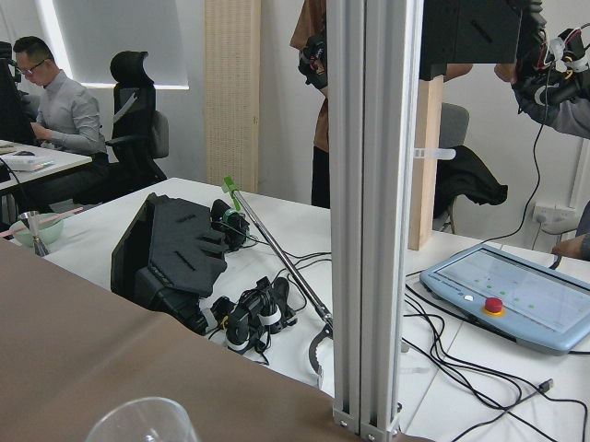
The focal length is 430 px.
Query: Pixel (515, 290) vs pixel (26, 332): is the first one farther from the camera?
Result: Yep.
Query: Answer this for the image: pixel (409, 268) closer to the camera than pixel (480, 202)?
Result: Yep.
Query: farther from camera: pixel (495, 343) than pixel (53, 160)?
Result: Nope.
Query: Estimate depth: pixel (373, 192). In inches, please.
Result: 13.3 in.
Query: Compute the norm of the vector from pixel (53, 160) to pixel (373, 192). In inches, please.
Result: 80.0 in.
